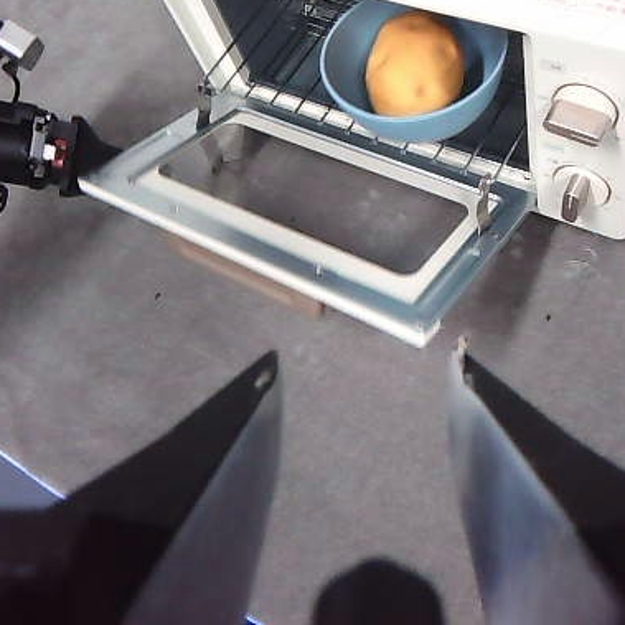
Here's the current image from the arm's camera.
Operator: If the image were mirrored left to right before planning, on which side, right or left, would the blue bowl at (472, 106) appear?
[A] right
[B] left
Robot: B
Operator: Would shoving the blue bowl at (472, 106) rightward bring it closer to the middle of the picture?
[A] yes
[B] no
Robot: B
